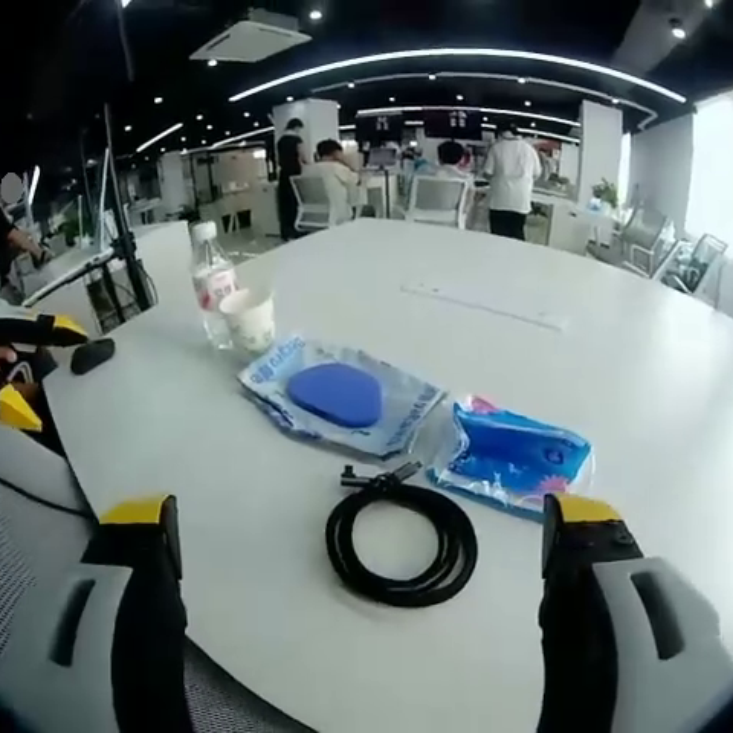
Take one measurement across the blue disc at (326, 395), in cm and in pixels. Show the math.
True span: about 9.9 cm
Edges: (287, 395), (381, 395)
Span in the image = 381 - 287 = 94 px
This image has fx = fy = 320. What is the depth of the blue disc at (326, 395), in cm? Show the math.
Depth = focal length * true span / span in the image = 320 * 9.9 / 94 = 33.7 cm
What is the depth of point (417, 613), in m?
0.164
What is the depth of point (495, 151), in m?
2.080
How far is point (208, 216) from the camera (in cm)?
455.3
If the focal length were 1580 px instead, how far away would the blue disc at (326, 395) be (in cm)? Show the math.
Depth = focal length * true span / span in the image = 1580 * 9.9 / 94 = 166.4 cm
